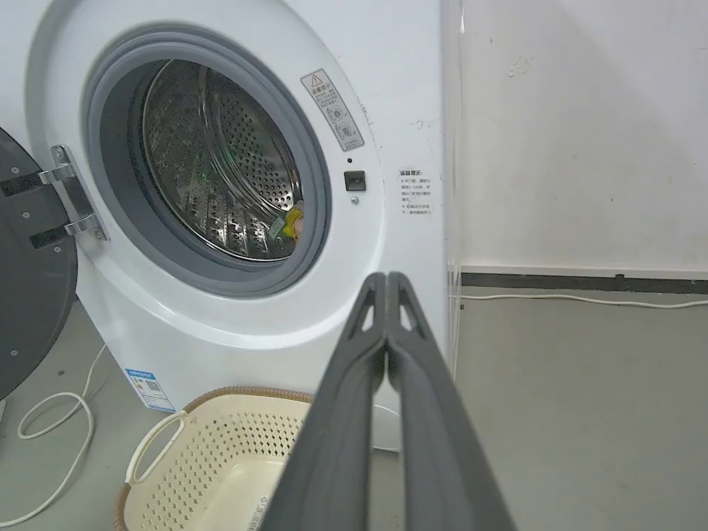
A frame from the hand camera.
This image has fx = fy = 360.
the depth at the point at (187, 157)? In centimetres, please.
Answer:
Approximately 64.1 cm
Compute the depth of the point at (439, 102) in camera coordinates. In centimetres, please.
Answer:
Approximately 31.2 cm
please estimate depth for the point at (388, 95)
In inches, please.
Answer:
Approximately 12.7 in
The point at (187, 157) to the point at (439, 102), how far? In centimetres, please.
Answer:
Approximately 49.3 cm
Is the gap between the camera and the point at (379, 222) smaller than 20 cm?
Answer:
No
